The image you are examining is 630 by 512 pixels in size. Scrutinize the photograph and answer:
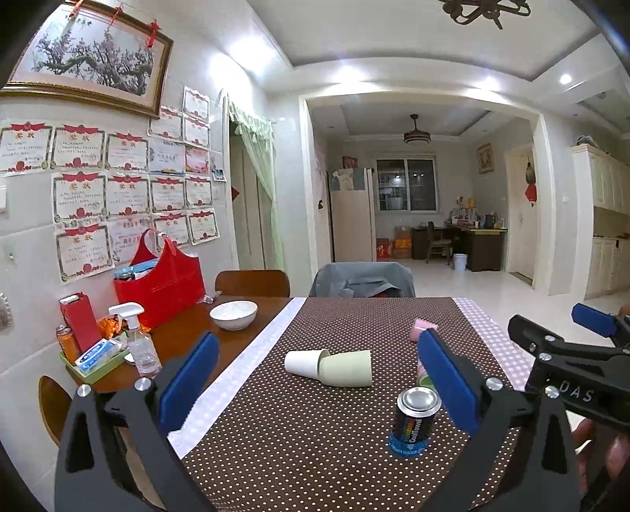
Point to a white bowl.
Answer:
[233, 314]

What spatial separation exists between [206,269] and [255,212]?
49.53 inches

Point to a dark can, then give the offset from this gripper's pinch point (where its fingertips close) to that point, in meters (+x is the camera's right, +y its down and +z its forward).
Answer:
(414, 422), offset (0.129, 0.172, 0.120)

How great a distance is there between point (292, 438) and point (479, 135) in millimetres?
5166

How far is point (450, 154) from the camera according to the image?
168.69 inches

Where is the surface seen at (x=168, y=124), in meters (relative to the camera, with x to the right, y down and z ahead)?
(-0.817, -0.776, 0.991)

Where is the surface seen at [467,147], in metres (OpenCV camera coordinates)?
(3.306, -2.562, 4.119)

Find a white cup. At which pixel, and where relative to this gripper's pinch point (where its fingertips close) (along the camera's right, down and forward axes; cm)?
(305, 361), offset (-2.3, 17.2, 35.7)

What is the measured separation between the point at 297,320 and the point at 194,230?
914 mm

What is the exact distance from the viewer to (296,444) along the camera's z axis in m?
0.322

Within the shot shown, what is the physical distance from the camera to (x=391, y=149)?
4630 mm

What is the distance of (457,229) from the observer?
161.47 inches

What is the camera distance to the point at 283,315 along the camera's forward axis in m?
0.857

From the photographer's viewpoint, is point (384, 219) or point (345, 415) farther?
point (384, 219)

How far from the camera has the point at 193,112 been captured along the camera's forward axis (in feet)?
3.851

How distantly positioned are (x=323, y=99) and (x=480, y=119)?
2.719 metres

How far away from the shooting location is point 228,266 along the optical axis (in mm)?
1679

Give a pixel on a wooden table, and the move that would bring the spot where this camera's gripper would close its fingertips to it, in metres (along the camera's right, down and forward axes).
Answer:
(189,335), offset (-0.430, 0.205, 0.588)

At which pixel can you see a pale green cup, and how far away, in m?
(347,368), 0.444 m

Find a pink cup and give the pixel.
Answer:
(421, 327)

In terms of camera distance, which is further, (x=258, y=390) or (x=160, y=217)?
(x=160, y=217)

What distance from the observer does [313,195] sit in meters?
2.604

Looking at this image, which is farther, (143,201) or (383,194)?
(383,194)
